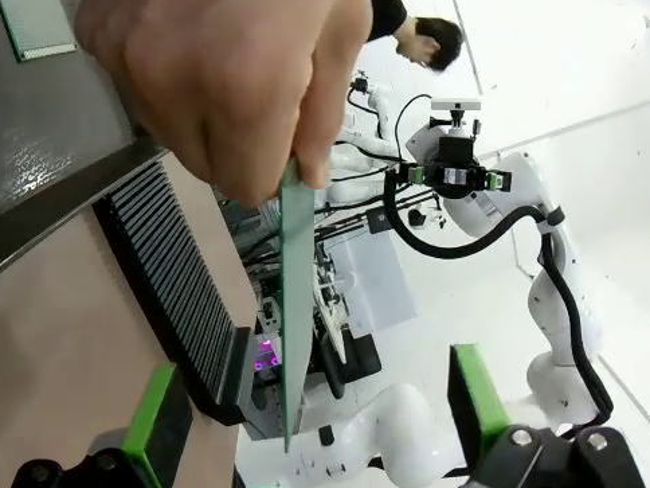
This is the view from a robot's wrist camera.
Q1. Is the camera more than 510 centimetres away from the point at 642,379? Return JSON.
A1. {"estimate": false}

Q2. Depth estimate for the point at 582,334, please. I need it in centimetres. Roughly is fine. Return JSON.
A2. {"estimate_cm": 74}

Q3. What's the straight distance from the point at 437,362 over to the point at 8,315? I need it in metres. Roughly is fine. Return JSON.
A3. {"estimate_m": 4.28}

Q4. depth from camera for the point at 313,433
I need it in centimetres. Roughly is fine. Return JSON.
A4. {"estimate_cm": 87}

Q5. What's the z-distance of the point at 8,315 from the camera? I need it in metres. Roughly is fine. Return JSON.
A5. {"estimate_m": 0.28}

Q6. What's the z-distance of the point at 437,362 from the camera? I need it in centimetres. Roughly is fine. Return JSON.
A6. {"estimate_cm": 425}

